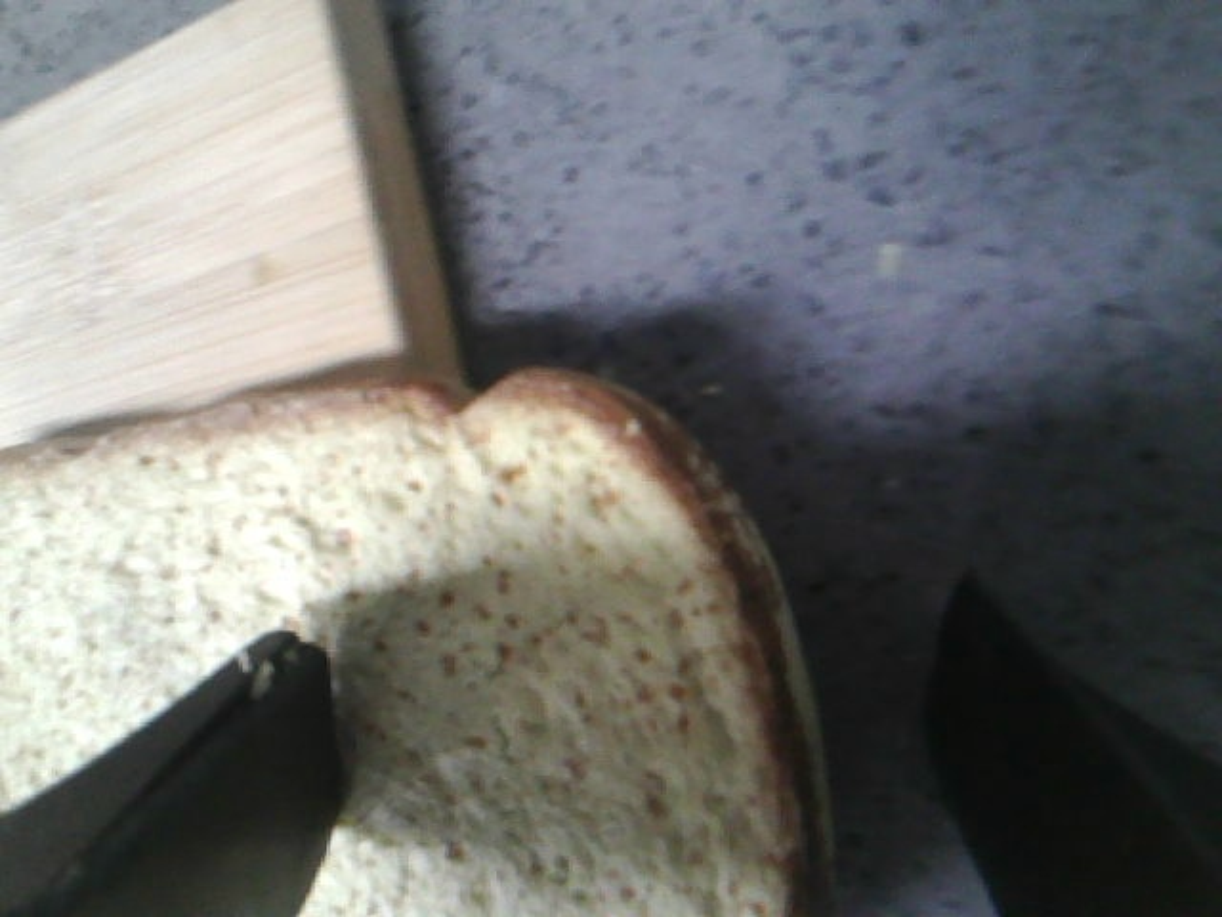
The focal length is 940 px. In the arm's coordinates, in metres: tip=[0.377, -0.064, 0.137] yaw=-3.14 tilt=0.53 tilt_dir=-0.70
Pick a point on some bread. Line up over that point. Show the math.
Bread: pixel (541, 597)
Where the gripper would land: (628, 694)
Error right in the picture ≈ -0.008 m
Error up in the picture ≈ 0.013 m
Picture right, in the arm's axes = (cos(yaw), sin(yaw)) = (cos(-3.14), sin(-3.14)) = (-1.000, -0.002)
Picture up, in the arm's axes = (-sin(yaw), cos(yaw)) = (0.002, -1.000)
Move = error right × picture right + error up × picture up = -0.008 × (-1.000, -0.002) + 0.013 × (0.002, -1.000) = (0.008, -0.013) m
Goal = tip + move = (0.377, -0.064) + (0.008, -0.013) = (0.385, -0.077) m
Distance to move = √(0.008² + (-0.013)²) = 0.015 m
Lined up already (within 0.02 m)? 0.015 < 0.02, so yes
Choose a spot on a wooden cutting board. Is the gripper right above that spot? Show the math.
Wooden cutting board: pixel (218, 234)
Where the gripper would land: (628, 694)
Error right in the picture ≈ -0.079 m
Error up in the picture ≈ 0.066 m
Picture right, in the arm's axes = (cos(yaw), sin(yaw)) = (cos(-3.14), sin(-3.14)) = (-1.000, -0.002)
Picture up, in the arm's axes = (-sin(yaw), cos(yaw)) = (0.002, -1.000)
Move = error right × picture right + error up × picture up = -0.079 × (-1.000, -0.002) + 0.066 × (0.002, -1.000) = (0.079, -0.066) m
Goal = tip + move = (0.377, -0.064) + (0.079, -0.066) = (0.456, -0.130) m
Distance to move = √(0.079² + (-0.066)²) = 0.103 m
Lined up (within 0.02 m)? 0.103 ≥ 0.02, so no
